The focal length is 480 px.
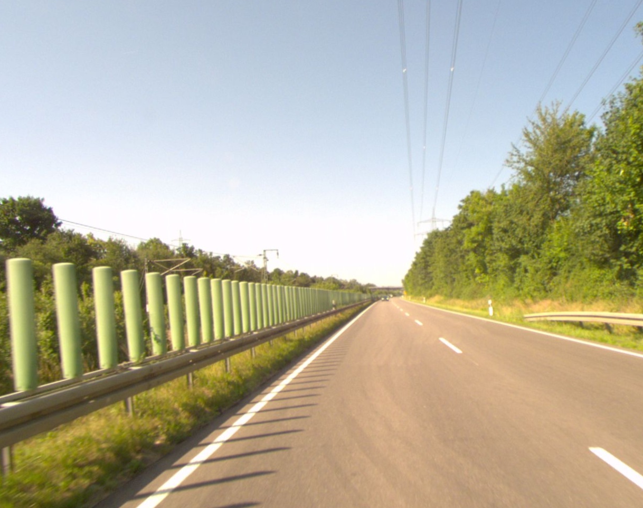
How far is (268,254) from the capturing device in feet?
177

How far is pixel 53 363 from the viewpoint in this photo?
5263mm

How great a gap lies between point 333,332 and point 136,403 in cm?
1584

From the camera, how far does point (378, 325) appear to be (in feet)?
82.5

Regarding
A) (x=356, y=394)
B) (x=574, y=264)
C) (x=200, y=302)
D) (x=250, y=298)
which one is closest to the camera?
(x=356, y=394)

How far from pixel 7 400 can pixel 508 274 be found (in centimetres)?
3753

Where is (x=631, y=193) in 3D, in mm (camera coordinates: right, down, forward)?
(11967, -2305, 17347)

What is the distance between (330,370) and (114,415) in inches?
231

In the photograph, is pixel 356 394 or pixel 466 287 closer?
pixel 356 394

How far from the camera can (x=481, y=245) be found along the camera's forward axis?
146ft

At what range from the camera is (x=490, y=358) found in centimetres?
1125

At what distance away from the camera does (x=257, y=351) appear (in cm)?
1328

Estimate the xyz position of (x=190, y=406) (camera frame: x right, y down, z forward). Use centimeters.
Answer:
(-187, 229, 727)

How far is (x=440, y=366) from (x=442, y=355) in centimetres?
185

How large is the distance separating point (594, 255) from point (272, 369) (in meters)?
16.6

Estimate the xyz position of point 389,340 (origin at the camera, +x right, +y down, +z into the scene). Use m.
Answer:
(2.58, 3.12, 16.81)

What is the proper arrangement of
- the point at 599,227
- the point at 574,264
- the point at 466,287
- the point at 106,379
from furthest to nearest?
the point at 466,287 → the point at 574,264 → the point at 599,227 → the point at 106,379

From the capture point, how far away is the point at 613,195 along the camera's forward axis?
1708 cm

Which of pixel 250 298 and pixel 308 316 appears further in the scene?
pixel 308 316

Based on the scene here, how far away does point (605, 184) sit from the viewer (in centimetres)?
1708

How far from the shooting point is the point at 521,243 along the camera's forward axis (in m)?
31.9

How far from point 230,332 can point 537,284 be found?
2431cm

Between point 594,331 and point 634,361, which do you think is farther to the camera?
point 594,331
